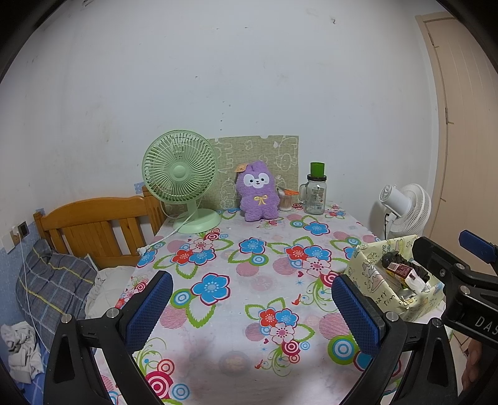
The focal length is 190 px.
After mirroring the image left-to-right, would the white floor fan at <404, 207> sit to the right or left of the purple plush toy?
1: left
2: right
1: left

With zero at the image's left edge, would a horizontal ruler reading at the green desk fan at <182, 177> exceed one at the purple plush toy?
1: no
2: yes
1: no

